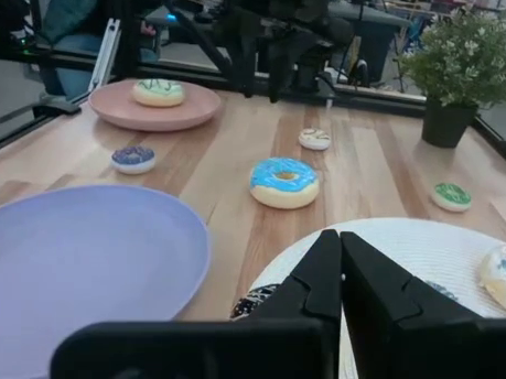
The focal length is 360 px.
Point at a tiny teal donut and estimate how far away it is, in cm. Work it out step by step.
Pixel: (277, 165)
Opposite edges: (252, 171), (317, 178)
Apparent span = sqrt((317 - 252)^2 + (178 - 171)^2) = 65 px
Actual span ≈ 7.5 cm
Distance = focal length * actual span / apparent span = 360 * 7.5 / 65 = 41.5 cm
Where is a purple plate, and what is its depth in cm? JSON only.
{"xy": [86, 256], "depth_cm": 29.8}
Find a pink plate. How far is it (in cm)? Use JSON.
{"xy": [194, 114], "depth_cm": 58.1}
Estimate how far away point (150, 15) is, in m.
0.703
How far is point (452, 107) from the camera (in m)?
0.583
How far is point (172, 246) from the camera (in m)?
0.321
